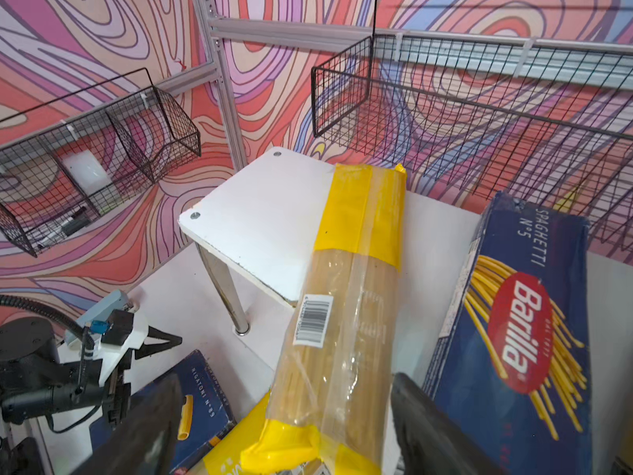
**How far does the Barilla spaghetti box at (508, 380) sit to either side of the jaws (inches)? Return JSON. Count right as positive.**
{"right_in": 5}

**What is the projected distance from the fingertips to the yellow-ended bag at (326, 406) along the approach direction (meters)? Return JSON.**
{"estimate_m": 0.04}

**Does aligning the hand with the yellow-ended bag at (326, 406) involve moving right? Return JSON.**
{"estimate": true}

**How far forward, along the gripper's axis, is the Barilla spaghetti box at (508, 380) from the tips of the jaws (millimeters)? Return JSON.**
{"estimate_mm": 35}

